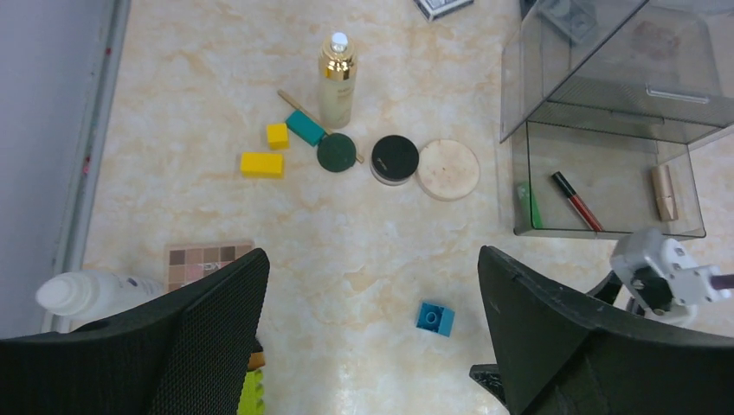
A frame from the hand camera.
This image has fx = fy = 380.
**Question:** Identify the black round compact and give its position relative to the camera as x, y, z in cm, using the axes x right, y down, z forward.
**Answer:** (2.8, -6.1, 48.2)

